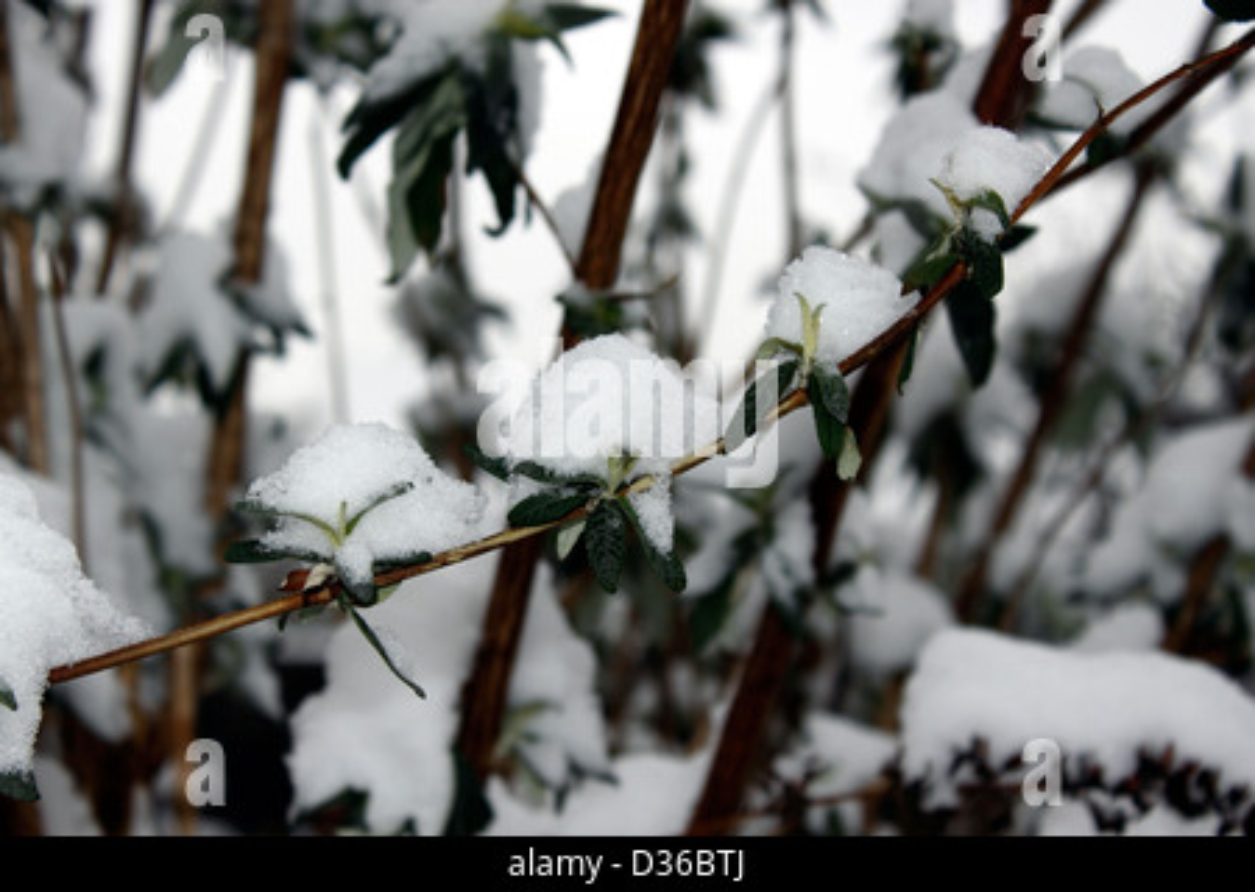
Q1. Which is closer: the green leaf at [495, 129], the thin brown stick at [1050, 400]?
A1. The green leaf

Q2. What's the camera's distance to the narrow leaf at [974, 330]? Report lengths in cm. No need to be exact. Don't use digits.
A2. Thirty-eight centimetres

Q3. will need to grip the narrow leaf at [974, 330], how wide is it
Report lengths in cm. No need to be exact. Don't use digits.
A3. One centimetre

Q4. 3 centimetres wide hole, the green leaf at [495, 129] pass or not
A4. Yes

